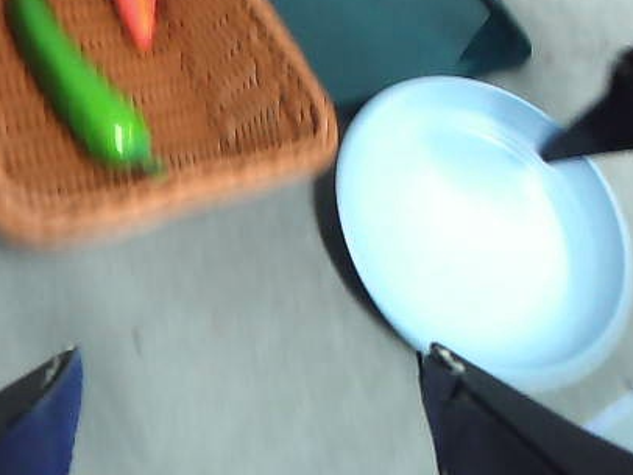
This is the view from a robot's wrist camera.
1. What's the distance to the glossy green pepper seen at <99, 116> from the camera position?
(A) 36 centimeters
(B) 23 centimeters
A
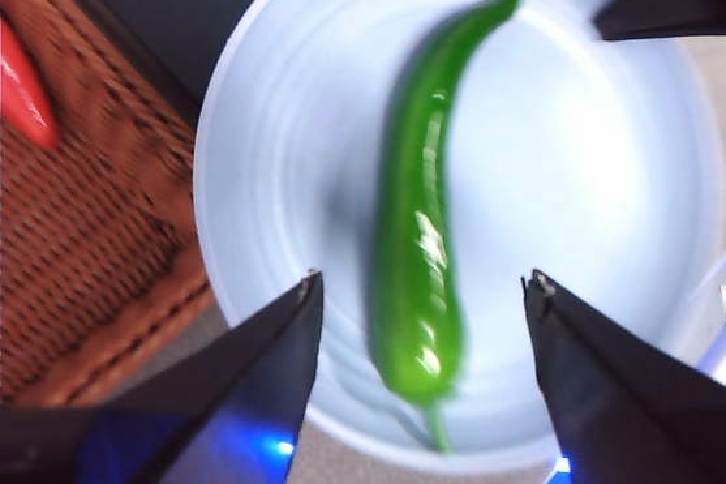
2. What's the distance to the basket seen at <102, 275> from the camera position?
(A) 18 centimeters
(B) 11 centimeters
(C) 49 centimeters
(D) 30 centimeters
D
